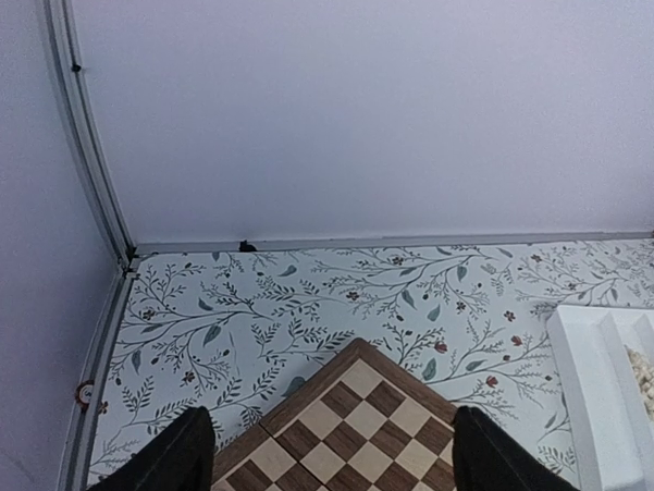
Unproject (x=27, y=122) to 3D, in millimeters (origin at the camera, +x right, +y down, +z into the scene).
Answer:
(-317, -128, 290)

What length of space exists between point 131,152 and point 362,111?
0.995 feet

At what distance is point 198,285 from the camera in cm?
46.7

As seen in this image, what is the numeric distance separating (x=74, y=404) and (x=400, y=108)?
54.5 cm

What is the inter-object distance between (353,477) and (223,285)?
11.29 inches

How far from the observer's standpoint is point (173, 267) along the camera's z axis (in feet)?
1.60

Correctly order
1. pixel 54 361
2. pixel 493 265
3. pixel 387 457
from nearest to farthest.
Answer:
1. pixel 387 457
2. pixel 54 361
3. pixel 493 265

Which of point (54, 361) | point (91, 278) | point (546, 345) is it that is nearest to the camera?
point (54, 361)

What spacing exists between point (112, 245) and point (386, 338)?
0.42 metres

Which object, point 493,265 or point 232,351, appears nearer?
point 232,351

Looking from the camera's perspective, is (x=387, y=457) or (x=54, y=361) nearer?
(x=387, y=457)

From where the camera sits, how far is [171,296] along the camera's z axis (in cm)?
44.9

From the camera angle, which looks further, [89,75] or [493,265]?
[493,265]

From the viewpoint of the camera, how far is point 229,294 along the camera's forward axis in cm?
45.9

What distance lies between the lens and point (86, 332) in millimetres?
420

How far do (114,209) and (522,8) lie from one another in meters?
0.61

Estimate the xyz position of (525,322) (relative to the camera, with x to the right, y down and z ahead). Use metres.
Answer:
(0.263, 0.104, 0.440)

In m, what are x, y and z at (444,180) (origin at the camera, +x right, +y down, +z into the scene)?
(0.169, -0.094, 0.510)

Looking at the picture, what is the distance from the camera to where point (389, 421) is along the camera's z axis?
0.32m

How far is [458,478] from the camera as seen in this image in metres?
0.09

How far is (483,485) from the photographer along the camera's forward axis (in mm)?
75

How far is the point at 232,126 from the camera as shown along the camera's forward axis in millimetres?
427

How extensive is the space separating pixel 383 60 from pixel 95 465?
540mm
